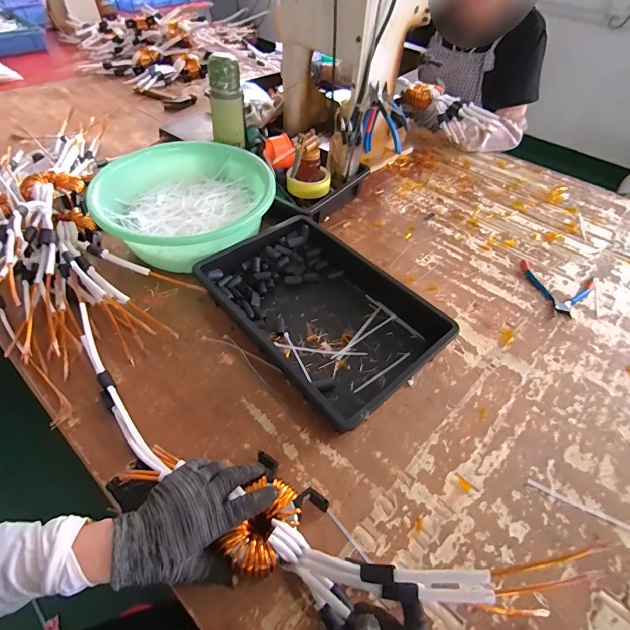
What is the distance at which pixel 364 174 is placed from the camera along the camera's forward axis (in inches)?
32.26

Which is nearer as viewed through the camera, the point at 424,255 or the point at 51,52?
the point at 424,255

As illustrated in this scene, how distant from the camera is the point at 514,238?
78.7 cm

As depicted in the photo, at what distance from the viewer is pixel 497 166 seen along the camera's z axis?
994mm

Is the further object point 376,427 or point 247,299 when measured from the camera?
point 247,299

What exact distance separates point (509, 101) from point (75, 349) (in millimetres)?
1221

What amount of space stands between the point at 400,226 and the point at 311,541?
630 millimetres

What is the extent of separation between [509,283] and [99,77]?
144.2cm

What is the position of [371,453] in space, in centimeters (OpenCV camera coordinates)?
(7.4, 18.1, 47.3)

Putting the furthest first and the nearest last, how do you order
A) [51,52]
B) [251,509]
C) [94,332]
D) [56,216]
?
[51,52] > [56,216] > [94,332] > [251,509]

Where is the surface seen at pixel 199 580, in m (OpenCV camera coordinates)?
(-0.115, 0.266, 0.361)

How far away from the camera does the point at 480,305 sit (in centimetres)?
65.4

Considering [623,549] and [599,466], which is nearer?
[623,549]

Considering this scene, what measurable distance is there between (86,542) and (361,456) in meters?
0.306

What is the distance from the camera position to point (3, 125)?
93.0cm

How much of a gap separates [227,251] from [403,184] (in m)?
0.520

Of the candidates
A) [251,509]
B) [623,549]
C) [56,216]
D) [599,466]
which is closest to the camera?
[251,509]

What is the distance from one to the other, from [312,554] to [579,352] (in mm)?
525

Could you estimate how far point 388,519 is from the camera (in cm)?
42.4

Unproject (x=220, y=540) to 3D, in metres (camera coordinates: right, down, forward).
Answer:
(-0.095, 0.226, 0.363)

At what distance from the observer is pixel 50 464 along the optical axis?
1.049m

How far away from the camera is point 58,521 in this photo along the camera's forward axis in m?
0.347

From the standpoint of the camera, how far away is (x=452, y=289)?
0.679m
